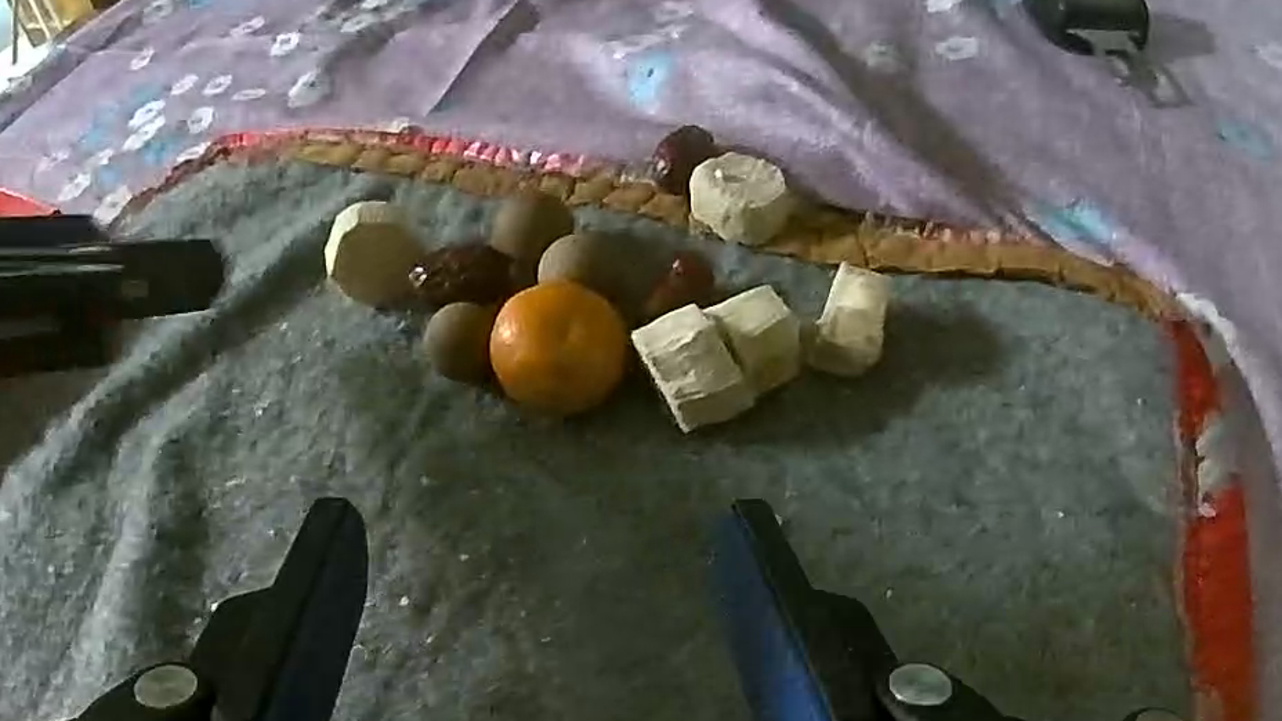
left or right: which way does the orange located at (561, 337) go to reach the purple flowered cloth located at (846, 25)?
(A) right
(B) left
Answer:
(A) right
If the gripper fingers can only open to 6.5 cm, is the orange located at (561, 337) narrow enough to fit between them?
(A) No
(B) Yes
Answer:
(B) Yes
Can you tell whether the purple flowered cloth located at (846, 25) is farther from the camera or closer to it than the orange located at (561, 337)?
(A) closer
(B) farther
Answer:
(B) farther
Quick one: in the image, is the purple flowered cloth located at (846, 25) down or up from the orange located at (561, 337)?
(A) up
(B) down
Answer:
(A) up
